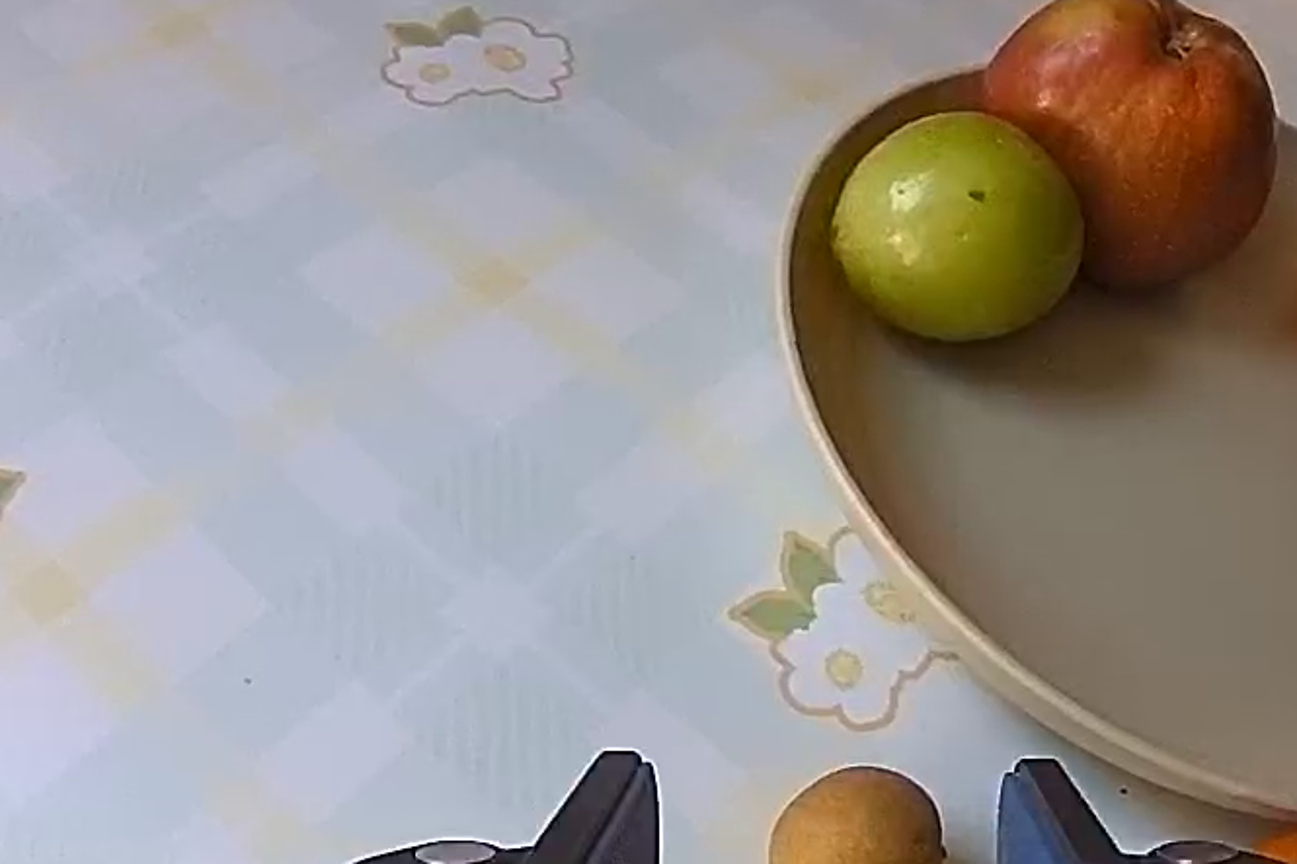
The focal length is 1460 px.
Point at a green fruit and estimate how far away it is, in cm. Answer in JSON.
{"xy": [962, 229], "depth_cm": 27.3}
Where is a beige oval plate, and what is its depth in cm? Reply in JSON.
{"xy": [1276, 572], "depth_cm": 28.7}
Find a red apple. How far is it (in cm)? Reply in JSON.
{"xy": [1145, 96], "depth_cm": 29.0}
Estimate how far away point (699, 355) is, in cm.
28.7
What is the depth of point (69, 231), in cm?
26.4
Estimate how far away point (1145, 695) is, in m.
0.26
